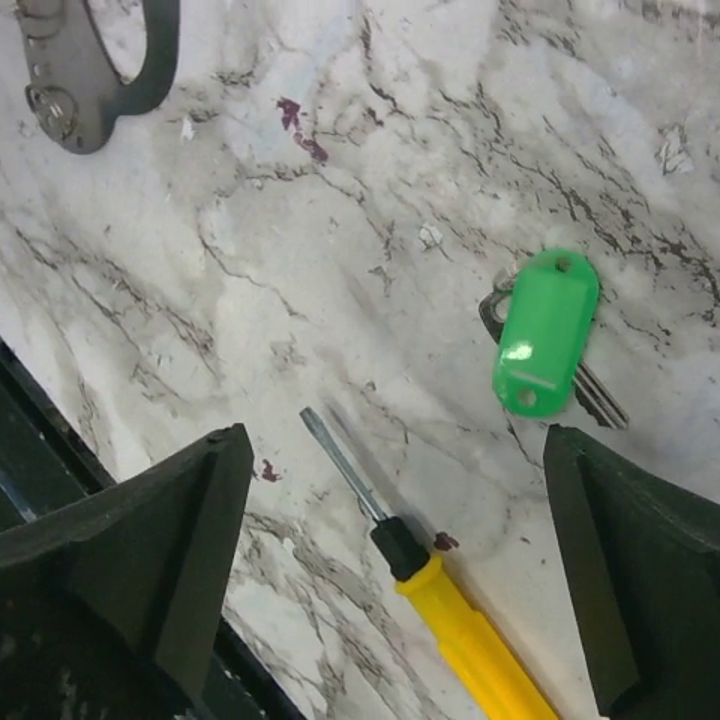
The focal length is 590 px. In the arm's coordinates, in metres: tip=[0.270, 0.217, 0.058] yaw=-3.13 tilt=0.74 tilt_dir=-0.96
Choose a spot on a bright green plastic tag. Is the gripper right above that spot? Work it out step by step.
Bright green plastic tag: at (555, 293)
Spot straight below the gripper: (463, 391)
Gap right in the picture ≈ 0.031 m
Gap up in the picture ≈ 0.035 m
Picture right, in the arm's axes = (cos(yaw), sin(yaw)) = (cos(-3.13), sin(-3.13)) = (-1.000, -0.012)
Picture up, in the arm's axes = (-sin(yaw), cos(yaw)) = (0.012, -1.000)
Move = gap right · picture right + gap up · picture up = 0.031 · (-1.000, -0.012) + 0.035 · (0.012, -1.000) = (-0.031, -0.035) m
New position = tip + move = (0.270, 0.217) + (-0.031, -0.035) = (0.239, 0.182) m
Length of the move = √((-0.031)² + (-0.035)²) = 0.047 m
Lined up (within 0.02 m)? 0.047 ≥ 0.02, so no
